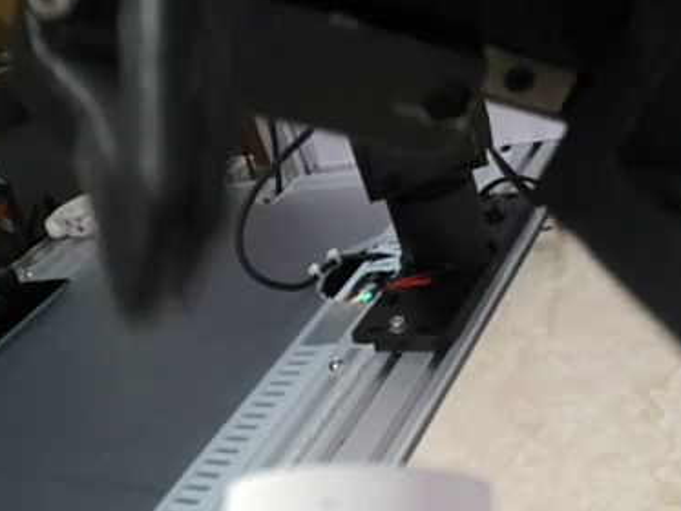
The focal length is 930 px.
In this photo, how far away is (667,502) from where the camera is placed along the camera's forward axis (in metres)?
0.389

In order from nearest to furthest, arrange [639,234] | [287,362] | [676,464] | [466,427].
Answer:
[639,234] → [676,464] → [466,427] → [287,362]

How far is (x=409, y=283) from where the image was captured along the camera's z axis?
620 millimetres

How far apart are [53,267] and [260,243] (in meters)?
0.244

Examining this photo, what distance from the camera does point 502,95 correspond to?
15.2 cm

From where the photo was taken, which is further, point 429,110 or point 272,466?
point 272,466

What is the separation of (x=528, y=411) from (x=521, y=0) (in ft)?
1.215

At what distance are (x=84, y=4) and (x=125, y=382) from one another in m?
0.566

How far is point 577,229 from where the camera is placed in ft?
0.459

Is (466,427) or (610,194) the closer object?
(610,194)

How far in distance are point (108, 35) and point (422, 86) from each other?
0.049 metres

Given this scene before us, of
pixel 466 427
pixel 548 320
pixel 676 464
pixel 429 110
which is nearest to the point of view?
pixel 429 110

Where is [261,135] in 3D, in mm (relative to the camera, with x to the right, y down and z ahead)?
(-78, -119, 919)

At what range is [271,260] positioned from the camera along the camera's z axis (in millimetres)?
764

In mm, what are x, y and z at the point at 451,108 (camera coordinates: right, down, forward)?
(17, -23, 144)

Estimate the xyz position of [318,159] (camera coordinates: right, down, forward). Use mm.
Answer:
(-21, -94, 911)

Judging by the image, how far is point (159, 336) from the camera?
2.297 feet

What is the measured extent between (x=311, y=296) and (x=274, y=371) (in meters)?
0.095

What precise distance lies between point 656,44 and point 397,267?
55.4 centimetres

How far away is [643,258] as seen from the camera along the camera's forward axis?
12.0cm

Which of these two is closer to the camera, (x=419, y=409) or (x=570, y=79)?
(x=570, y=79)

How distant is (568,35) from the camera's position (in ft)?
0.468

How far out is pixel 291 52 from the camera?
13.4cm
